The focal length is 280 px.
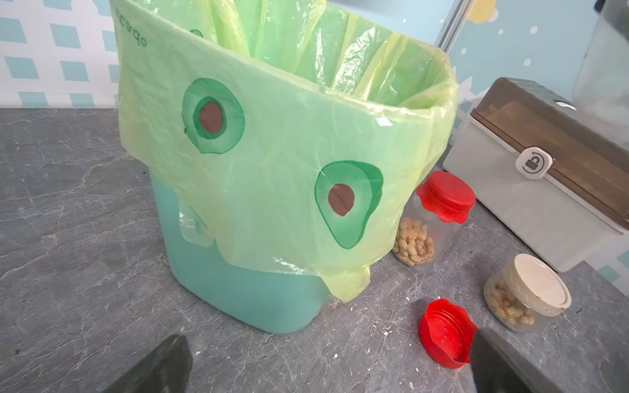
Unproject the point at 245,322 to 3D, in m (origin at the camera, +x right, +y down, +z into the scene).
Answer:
(-0.072, 0.124, 0.298)

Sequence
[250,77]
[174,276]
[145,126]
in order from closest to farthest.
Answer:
[250,77], [145,126], [174,276]

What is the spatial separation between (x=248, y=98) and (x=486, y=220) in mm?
594

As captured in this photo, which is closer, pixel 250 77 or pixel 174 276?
pixel 250 77

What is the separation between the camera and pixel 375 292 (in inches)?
14.75

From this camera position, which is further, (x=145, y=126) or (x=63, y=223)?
(x=63, y=223)

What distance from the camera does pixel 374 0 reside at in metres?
0.640

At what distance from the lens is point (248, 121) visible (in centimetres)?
13.5

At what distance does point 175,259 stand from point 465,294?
394 millimetres

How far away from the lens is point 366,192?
0.148 meters

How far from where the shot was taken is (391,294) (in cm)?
37.9

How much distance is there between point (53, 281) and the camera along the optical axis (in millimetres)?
288

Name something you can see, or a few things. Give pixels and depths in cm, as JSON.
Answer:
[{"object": "full red-lidded jar", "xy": [429, 219], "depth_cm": 36.3}]

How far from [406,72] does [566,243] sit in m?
0.469

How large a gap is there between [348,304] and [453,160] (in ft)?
1.485

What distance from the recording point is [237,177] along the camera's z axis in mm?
153

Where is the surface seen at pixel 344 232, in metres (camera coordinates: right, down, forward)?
(0.018, 0.020, 0.163)

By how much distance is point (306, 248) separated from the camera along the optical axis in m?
0.170
